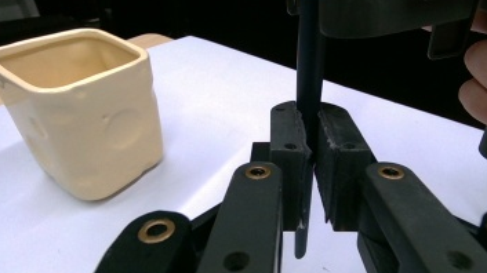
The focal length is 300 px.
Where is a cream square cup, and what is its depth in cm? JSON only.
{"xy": [84, 91], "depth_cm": 18.6}
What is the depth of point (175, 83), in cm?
40.4
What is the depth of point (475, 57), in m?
0.132
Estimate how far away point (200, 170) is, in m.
0.286
